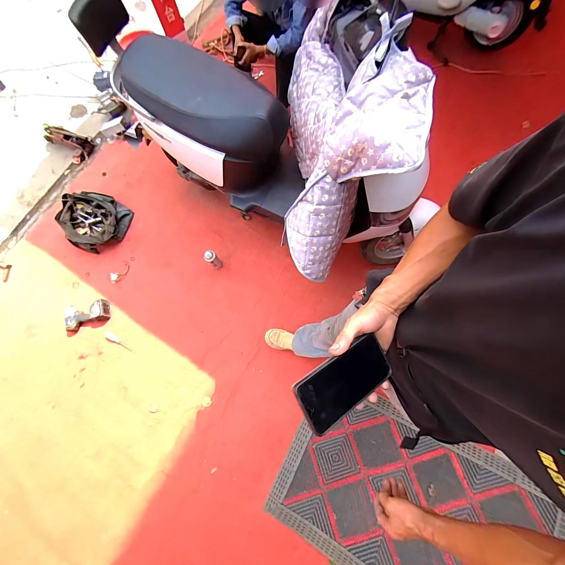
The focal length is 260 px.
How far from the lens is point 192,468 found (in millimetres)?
1366

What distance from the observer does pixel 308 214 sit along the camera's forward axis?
74.3cm

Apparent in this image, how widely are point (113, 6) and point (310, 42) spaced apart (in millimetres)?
795

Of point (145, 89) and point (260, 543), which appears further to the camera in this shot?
point (260, 543)

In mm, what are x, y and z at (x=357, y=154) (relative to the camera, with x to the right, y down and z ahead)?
(167, -285, 584)

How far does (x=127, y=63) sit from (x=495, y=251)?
4.488ft

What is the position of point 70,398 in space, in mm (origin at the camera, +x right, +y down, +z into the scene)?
(-1184, 647, 1469)

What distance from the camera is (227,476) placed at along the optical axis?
1362mm

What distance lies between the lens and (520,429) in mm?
239

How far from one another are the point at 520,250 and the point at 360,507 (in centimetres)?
159.0

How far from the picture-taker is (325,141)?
64.7cm

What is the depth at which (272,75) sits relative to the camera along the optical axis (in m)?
2.156

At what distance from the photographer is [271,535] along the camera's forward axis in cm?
131.8

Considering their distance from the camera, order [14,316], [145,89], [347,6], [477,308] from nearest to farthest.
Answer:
[477,308] → [347,6] → [145,89] → [14,316]

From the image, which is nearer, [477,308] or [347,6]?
[477,308]

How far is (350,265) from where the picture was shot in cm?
149.1

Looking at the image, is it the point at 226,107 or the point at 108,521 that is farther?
the point at 108,521

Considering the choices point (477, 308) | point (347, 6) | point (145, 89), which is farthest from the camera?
point (145, 89)

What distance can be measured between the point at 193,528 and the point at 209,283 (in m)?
1.244

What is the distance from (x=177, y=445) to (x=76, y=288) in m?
1.167

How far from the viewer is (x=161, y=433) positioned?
1.407m

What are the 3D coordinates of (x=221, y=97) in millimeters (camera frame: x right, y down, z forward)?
(-234, -712, 1009)

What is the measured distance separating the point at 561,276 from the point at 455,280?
10.2cm
